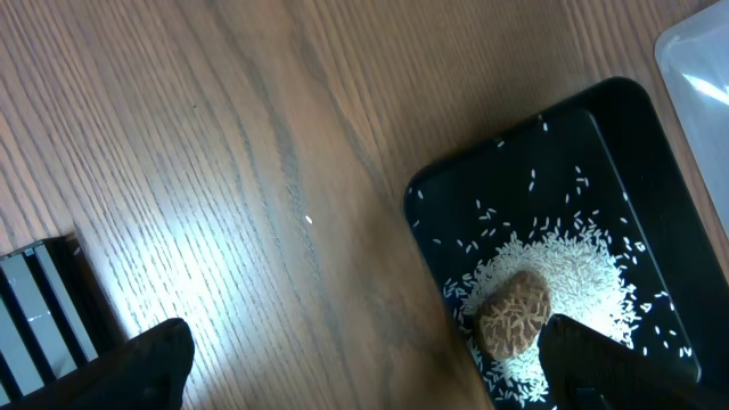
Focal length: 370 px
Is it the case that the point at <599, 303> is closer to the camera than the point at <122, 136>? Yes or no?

No

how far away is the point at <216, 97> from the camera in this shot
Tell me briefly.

Approximately 0.249 m.

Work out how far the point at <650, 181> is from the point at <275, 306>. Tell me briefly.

roughly 0.284 m

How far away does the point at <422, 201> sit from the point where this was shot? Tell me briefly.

Somewhere near 0.267 m.

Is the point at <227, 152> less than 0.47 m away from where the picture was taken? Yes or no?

Yes

